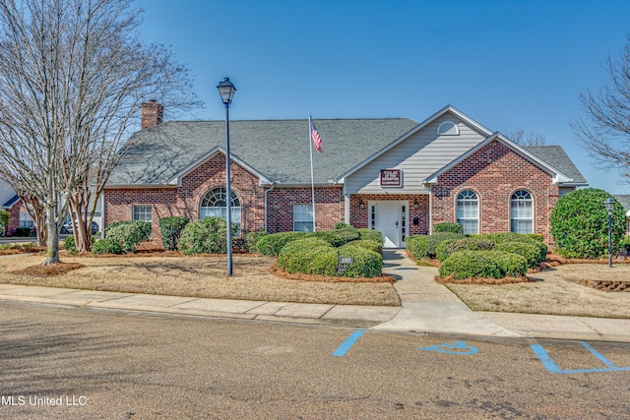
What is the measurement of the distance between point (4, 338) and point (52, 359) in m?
1.57

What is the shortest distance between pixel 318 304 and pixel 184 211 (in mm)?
12891

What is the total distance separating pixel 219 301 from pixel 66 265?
7265mm

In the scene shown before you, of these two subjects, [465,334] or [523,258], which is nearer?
[465,334]

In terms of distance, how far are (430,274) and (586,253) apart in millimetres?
7202

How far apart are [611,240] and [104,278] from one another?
16.1 metres

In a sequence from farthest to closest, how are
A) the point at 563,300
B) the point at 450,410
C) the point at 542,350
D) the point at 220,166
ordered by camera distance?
the point at 220,166
the point at 563,300
the point at 542,350
the point at 450,410

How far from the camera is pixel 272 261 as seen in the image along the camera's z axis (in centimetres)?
1617

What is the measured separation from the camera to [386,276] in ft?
39.6

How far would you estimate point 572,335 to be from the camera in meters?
6.98

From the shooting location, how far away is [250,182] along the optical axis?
809 inches

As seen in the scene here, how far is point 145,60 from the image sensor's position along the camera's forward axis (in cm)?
1534

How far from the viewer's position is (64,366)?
5375 millimetres

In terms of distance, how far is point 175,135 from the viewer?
84.1ft

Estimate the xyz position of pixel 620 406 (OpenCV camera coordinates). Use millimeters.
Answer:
(2790, 1797, 4305)

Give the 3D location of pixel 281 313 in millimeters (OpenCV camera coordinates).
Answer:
(-611, 1860, 8484)

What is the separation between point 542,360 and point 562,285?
20.7ft

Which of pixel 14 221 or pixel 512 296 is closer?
pixel 512 296

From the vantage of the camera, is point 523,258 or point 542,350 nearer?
point 542,350

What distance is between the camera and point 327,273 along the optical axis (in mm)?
12016

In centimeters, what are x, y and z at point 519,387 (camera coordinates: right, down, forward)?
(209, 182, 484)

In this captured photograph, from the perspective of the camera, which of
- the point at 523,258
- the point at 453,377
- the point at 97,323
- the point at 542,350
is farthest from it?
the point at 523,258

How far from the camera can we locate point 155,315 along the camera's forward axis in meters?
8.57
